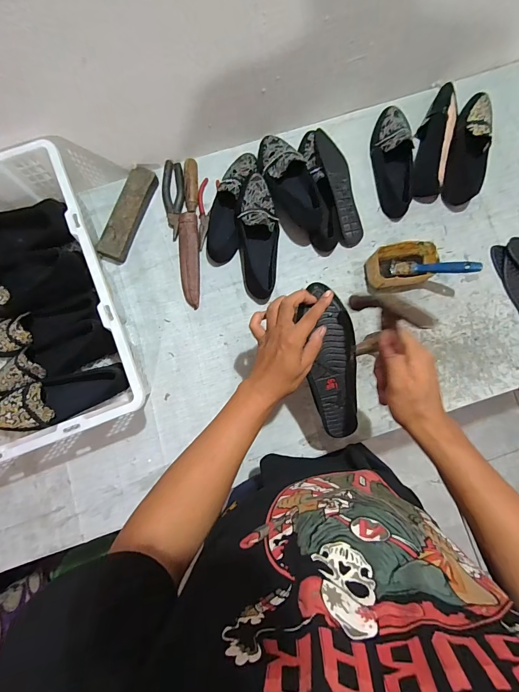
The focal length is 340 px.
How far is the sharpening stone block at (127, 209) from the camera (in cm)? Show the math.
Edges: (147, 168), (108, 260)
Actual size across the line of sight: about 20.6 cm
Size in pixels = sqrt((147 - 108)^2 + (260 - 168)^2) = 100 px
Depth = focal length * actual size / size in pixels = 340 * 20.6 / 100 = 70.0 cm
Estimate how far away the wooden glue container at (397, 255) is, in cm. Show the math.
Edges: (364, 274), (439, 258)
Actual size across the line of sight: about 15.4 cm
Size in pixels = sqrt((439 - 364)^2 + (274 - 258)^2) = 77 px
Depth = focal length * actual size / size in pixels = 340 * 15.4 / 77 = 68.0 cm
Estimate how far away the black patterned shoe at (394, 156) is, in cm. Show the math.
Edges: (391, 106), (391, 220)
Actual size across the line of sight: about 24.1 cm
Size in pixels = 220 - 106 = 114 px
Depth = focal length * actual size / size in pixels = 340 * 24.1 / 114 = 71.9 cm
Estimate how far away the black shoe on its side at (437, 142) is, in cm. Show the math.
Edges: (447, 82), (421, 202)
Actual size across the line of sight: about 26.0 cm
Size in pixels = sqrt((447 - 421)^2 + (202 - 82)^2) = 123 px
Depth = focal length * actual size / size in pixels = 340 * 26.0 / 123 = 71.9 cm
